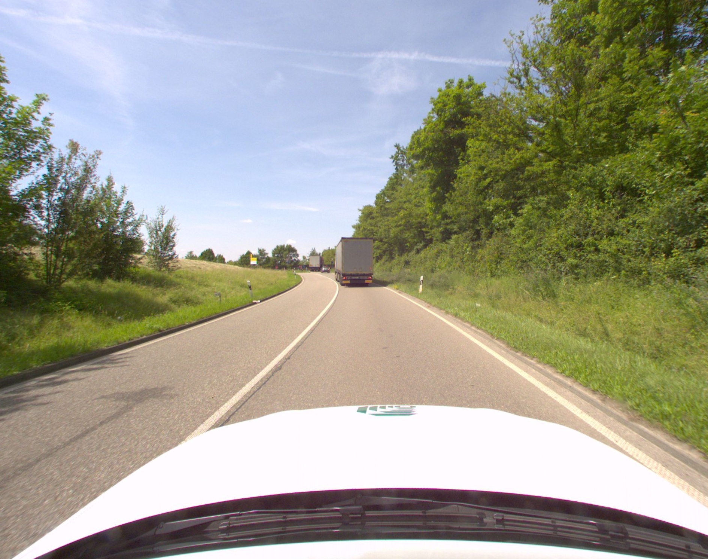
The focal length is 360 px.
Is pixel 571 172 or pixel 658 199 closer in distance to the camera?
pixel 658 199

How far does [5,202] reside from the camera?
12525 mm

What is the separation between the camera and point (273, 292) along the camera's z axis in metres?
22.6

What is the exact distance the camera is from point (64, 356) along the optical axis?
22.6ft

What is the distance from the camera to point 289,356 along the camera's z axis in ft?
21.3

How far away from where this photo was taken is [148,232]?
69.2ft

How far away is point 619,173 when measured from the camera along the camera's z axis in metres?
9.61

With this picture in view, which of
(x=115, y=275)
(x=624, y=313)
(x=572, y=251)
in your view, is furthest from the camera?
(x=115, y=275)

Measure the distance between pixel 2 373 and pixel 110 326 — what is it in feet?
14.5

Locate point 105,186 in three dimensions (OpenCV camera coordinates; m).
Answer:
(-9.14, -3.43, 14.15)

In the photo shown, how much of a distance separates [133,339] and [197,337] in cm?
129

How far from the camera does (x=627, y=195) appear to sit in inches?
369

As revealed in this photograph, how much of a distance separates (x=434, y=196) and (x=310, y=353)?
2692 centimetres

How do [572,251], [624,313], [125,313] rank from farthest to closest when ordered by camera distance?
[125,313] > [572,251] > [624,313]

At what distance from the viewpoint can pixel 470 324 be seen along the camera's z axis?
8.92 meters

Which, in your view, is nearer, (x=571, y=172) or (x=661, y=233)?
(x=661, y=233)

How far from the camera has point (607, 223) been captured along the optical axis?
29.8 ft

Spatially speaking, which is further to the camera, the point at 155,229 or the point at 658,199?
the point at 155,229

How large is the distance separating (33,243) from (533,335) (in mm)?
14392

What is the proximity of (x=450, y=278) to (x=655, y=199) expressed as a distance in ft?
43.2

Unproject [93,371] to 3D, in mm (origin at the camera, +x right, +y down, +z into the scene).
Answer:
(-4227, 1474, 6369)

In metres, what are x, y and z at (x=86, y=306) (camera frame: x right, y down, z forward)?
(-8.32, 0.82, 12.17)

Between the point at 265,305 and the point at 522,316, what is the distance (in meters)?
11.2
